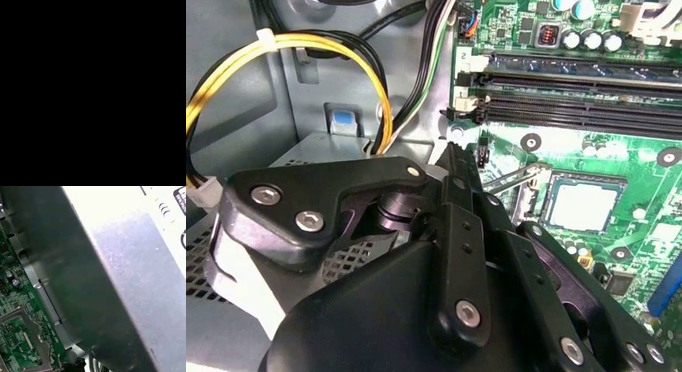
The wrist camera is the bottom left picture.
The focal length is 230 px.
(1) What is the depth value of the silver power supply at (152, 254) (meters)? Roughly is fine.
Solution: 0.07 m
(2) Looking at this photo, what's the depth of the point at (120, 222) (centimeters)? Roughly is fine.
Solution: 6 cm
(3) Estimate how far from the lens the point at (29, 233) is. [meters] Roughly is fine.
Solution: 0.14 m
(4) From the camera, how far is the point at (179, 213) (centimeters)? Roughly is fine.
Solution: 7 cm
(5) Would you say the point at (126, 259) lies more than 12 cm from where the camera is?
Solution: No
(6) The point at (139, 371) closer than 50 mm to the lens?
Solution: No
